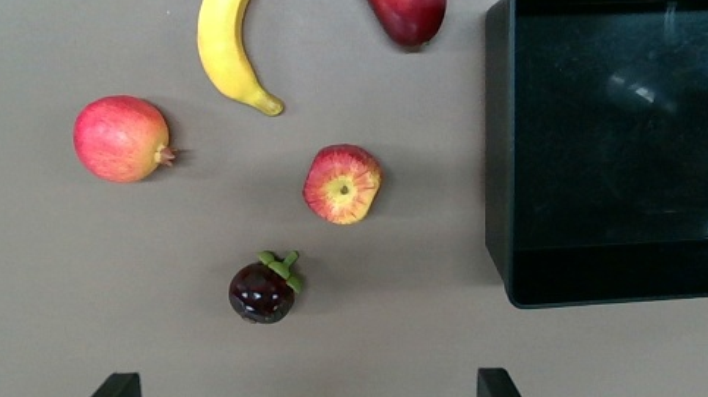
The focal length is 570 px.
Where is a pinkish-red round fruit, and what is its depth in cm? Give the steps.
Pixel: (120, 132)
Endpoints: (76, 153), (165, 124)
Span in the image = √((165 − 76)² + (153 − 124)²) = 94 px
True span ≈ 7.8 cm
Depth = focal length × true span ÷ span in the image = 570 × 7.8 ÷ 94 = 47.3 cm
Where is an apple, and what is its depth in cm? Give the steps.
Pixel: (342, 180)
Endpoints: (326, 218), (357, 147)
Span in the image = √((357 − 326)² + (218 − 147)²) = 77 px
True span ≈ 6.7 cm
Depth = focal length × true span ÷ span in the image = 570 × 6.7 ÷ 77 = 49.6 cm
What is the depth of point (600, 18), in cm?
50.0
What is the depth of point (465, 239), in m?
0.555
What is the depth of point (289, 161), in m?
0.542
